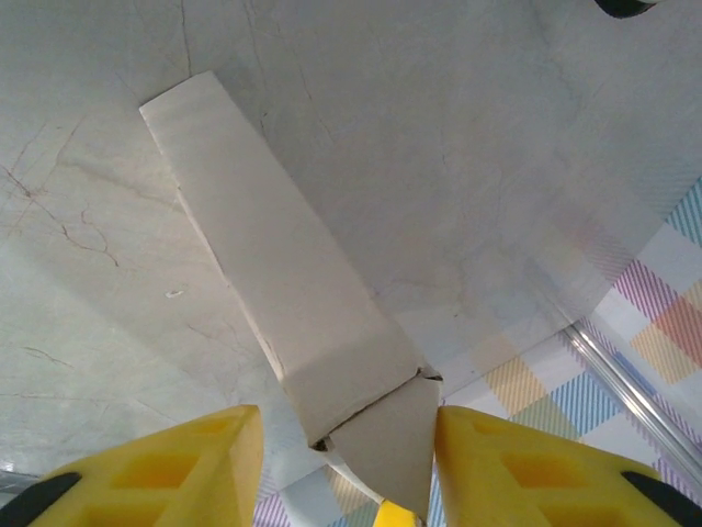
Measured across, the white thin-cardboard paper box comes to 2.6 cm.
From where the picture was taken, the white thin-cardboard paper box is about 8.5 cm away.
